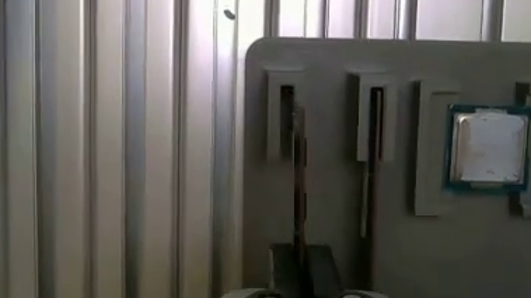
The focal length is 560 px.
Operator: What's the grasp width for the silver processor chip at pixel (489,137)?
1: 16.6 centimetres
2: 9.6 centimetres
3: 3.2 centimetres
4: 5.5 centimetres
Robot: 3
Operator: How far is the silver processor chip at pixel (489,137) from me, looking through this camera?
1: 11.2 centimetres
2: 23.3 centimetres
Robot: 2
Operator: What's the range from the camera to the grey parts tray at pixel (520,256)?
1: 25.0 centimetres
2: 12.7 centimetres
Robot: 1
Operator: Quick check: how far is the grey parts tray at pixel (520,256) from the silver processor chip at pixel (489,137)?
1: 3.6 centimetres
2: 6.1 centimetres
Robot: 2
